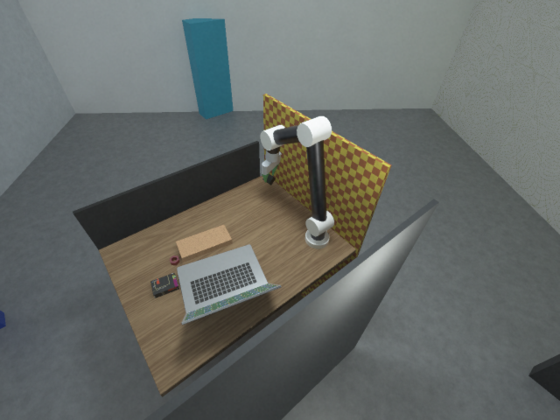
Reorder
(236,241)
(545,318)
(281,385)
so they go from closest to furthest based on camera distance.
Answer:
1. (281,385)
2. (236,241)
3. (545,318)

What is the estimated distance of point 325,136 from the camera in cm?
107.3

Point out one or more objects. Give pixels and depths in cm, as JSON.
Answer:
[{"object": "box", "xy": [204, 242], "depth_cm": 133.5}, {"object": "laptop", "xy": [221, 282], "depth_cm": 121.4}]

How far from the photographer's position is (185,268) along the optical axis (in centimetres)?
126.0

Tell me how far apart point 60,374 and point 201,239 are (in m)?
1.36

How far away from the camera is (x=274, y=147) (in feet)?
4.21

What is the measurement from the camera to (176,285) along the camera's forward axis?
3.872 ft

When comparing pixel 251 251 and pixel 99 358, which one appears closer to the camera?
pixel 251 251

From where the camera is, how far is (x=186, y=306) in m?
1.13

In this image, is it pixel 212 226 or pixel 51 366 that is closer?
pixel 212 226

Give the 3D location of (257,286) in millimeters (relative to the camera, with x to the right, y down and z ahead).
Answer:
(-95, 326, 1205)

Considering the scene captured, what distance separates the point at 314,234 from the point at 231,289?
44.1cm

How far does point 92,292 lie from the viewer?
6.959 feet

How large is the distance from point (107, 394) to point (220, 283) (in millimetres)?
1178

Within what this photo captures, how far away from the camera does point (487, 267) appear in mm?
2376

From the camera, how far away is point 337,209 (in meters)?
1.36

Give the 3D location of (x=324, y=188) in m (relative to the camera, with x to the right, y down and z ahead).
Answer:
(0.186, -0.090, 1.193)

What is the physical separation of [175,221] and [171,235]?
0.09 metres
